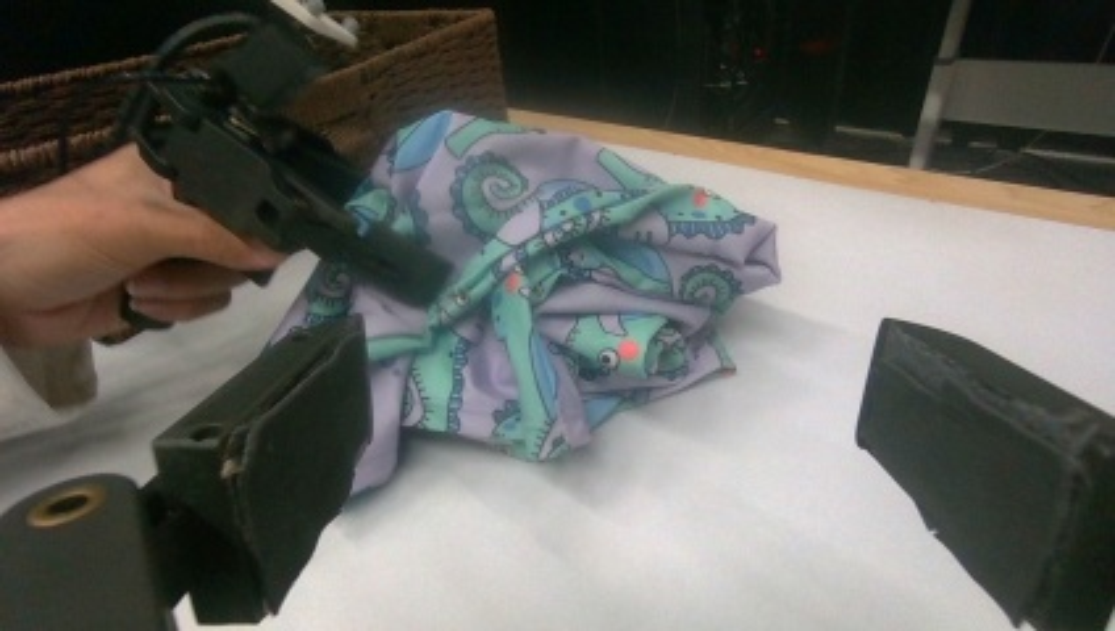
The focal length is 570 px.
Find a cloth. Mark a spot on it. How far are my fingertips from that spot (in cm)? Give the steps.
Where the fingertips would meet: pixel (601, 348), depth ≈ 11.2 cm
Cloth: pixel (606, 256), depth ≈ 24.8 cm
Forward = object depth − fingertip depth = 24.8 − 11.2 = 13.6 cm
Right of the fingertips ≈ 1.3 cm
Down from the fingertips ≈ -3.2 cm
Distance = √(forward² + right² + down²) = √(13.6² + 1.3² + (-3.2)²) = 14.0 cm
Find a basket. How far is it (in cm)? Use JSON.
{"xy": [424, 69], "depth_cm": 46.0}
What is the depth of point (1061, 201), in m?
0.406
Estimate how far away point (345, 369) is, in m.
0.083
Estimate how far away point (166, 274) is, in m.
0.245
